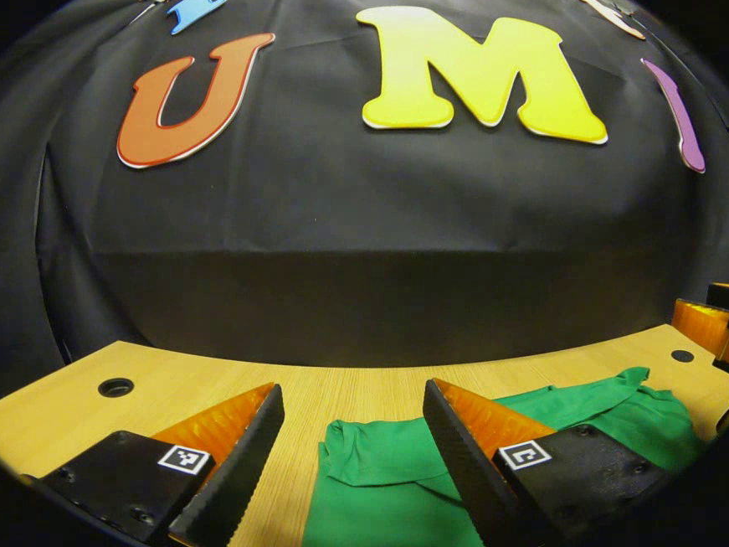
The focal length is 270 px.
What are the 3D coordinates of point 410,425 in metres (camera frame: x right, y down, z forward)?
(0.043, 0.157, 0.206)

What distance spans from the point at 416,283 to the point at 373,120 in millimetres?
200

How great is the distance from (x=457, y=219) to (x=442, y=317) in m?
0.116

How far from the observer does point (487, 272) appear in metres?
0.257

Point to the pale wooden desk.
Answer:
(72, 410)

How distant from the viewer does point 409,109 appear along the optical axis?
9.44 inches

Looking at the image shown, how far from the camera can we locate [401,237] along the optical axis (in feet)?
0.822

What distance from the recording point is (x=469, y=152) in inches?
9.40

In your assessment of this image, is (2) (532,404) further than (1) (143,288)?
No

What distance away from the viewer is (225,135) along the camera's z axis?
246 millimetres

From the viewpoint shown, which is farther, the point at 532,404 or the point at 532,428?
the point at 532,404

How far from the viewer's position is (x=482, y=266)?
0.255m

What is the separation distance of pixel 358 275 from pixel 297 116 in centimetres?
21.2

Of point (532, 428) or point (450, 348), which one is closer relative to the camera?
point (532, 428)

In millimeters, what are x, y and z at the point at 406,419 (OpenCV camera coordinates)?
(40, 154, 214)

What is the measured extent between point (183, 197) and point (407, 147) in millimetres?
260

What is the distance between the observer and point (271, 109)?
0.796 feet

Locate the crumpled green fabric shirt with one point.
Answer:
[391,489]

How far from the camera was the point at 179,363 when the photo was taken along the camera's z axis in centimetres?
27.7
